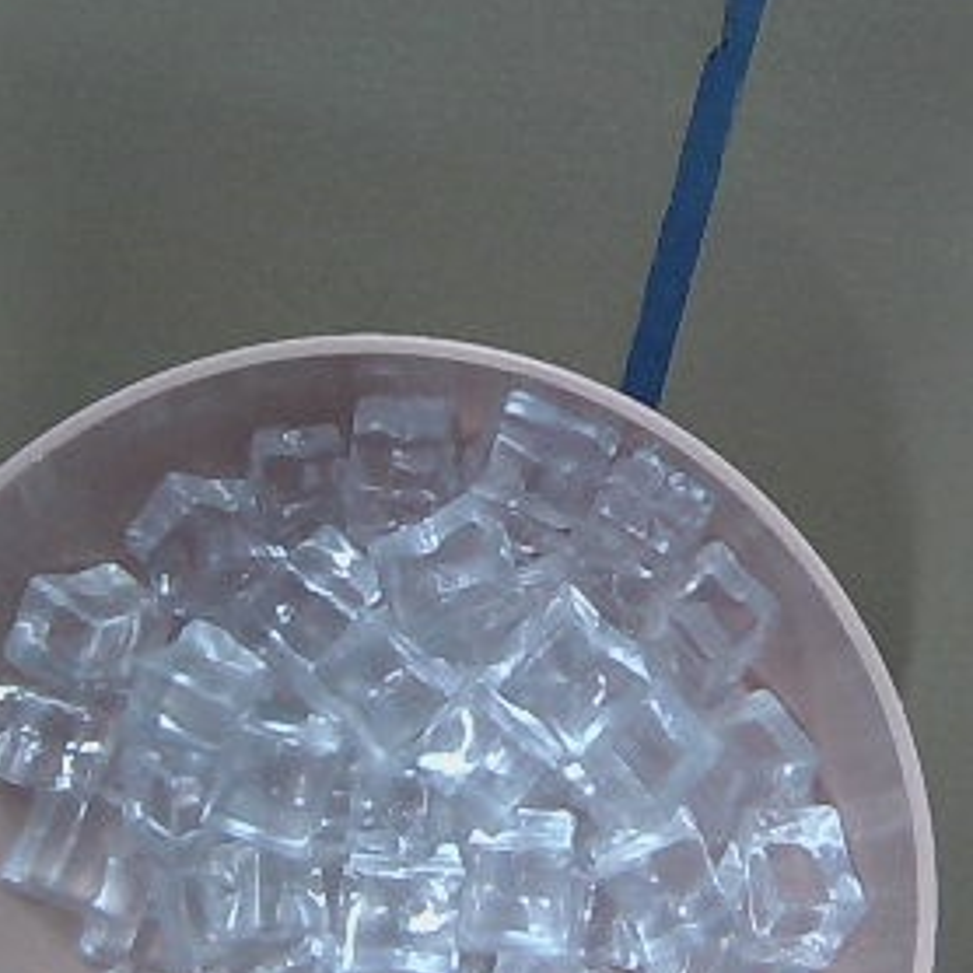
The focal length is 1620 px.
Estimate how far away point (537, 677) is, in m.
0.327
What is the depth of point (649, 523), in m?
0.318
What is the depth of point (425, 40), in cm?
38.0
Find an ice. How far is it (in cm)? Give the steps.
Pixel: (803, 890)
Edges: (794, 811), (808, 968)
Size in the image = √((808 - 794)² + (968 - 811)²) = 158 px
Physical size ≈ 3.0 cm
Depth = focal length · physical size / size in the image = 1620 · 3.0 / 158 = 30.8 cm
